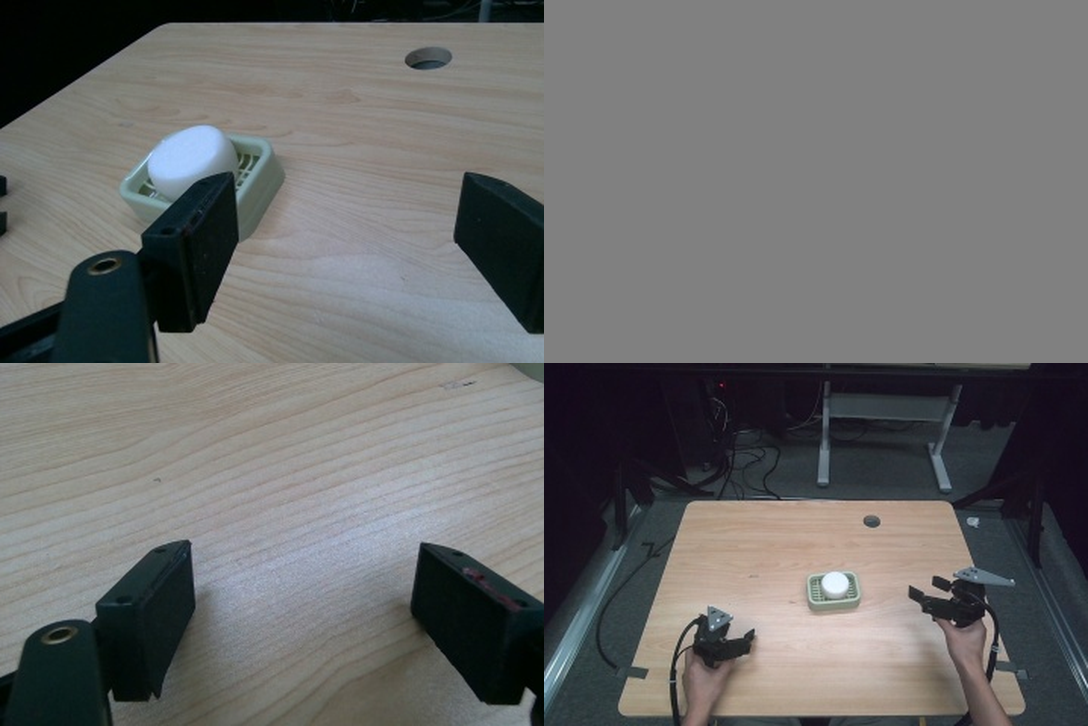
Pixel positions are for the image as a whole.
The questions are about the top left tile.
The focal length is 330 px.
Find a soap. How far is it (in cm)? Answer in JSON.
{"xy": [188, 159], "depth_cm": 24.2}
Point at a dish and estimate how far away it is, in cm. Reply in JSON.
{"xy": [260, 182], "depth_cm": 25.0}
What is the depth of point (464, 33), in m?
0.38
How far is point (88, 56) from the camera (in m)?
0.72
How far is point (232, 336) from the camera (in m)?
0.20
